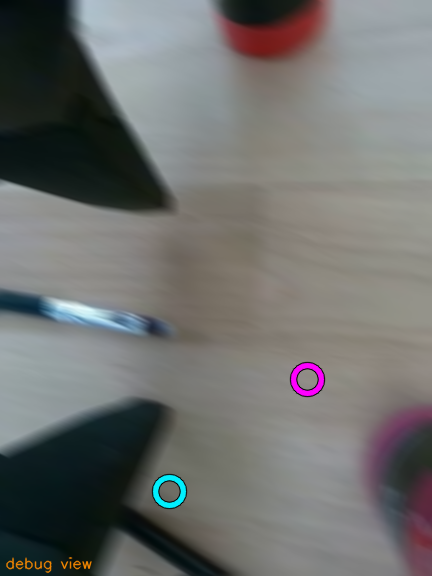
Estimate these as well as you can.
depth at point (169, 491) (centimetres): 10.4
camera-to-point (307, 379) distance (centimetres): 10.0
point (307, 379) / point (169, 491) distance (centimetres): 4.7
